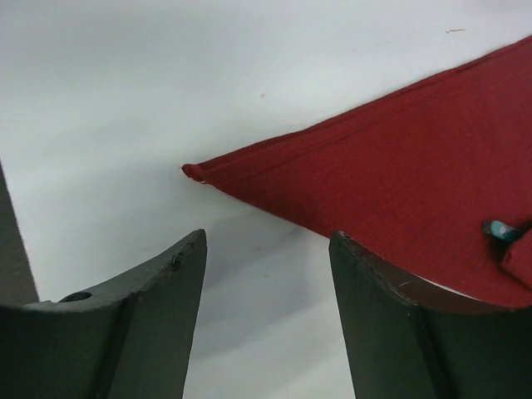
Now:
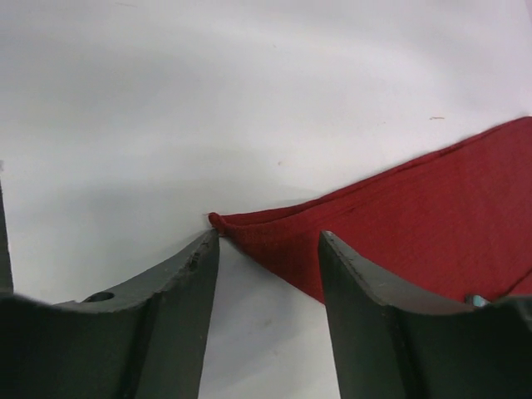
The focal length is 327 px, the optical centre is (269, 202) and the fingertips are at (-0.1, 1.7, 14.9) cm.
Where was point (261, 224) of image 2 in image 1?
[240, 163]
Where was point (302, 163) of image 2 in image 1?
[288, 93]
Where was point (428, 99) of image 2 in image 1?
[445, 10]
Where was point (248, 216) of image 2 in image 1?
[225, 158]
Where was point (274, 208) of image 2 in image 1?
[255, 143]
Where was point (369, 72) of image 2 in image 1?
out of view
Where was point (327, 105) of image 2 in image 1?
[318, 31]
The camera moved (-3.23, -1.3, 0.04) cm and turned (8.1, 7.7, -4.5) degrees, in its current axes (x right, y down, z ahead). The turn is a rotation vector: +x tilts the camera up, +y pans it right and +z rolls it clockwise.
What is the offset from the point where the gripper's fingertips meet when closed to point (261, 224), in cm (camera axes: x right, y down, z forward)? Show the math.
Same point in image 1: (240, 163)
Lens distortion: small
Without the rotation = (240, 163) rotated by (-8.1, -7.7, 4.5) degrees = (197, 205)
Disparity in x = 197 - 261 = -64 px
Pixels from centre = 197 - 269 = -72 px
Depth = (focal length × move right - pixels from centre × move ahead) / disparity = (327 × (-3.23) - (-72) × 0.04) / (-64) = (-1056.21 - (-2.88)) / (-64) = -1053.33 / (-64) = 16.5 cm
Right of the camera = (x - centre x) × depth / focal length = (261 - 269) × 16.5 / 327 = -0.4 cm
Down from the camera = (y - centre y) × depth / focal length = (224 - 202) × 16.5 / 327 = 1.1 cm
Offset = (right, down, depth) - fingertips = (-0.4, 1.1, 16.5) - (-0.1, 1.7, 14.9) = (-0.3, -0.6, 1.6) cm
Between the fingers? maybe
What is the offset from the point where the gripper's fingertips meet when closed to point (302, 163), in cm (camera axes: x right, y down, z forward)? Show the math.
Same point in image 1: (288, 93)
Lens distortion: small
Without the rotation = (288, 93) rotated by (-8.1, -7.7, 4.5) degrees = (250, 142)
Disparity in x = 250 - 302 = -52 px
Pixels from centre = 250 - 269 = -19 px
Depth = (focal length × move right - pixels from centre × move ahead) / disparity = (327 × (-3.23) - (-19) × 0.04) / (-52) = (-1056.21 - (-0.76)) / (-52) = -1055.45 / (-52) = 20.3 cm
Right of the camera = (x - centre x) × depth / focal length = (302 - 269) × 20.3 / 327 = 2.0 cm
Down from the camera = (y - centre y) × depth / focal length = (163 - 202) × 20.3 / 327 = -2.4 cm
Offset = (right, down, depth) - fingertips = (2.0, -2.4, 20.3) - (-0.1, 1.7, 14.9) = (2.1, -4.1, 5.4) cm
Between the fingers? no
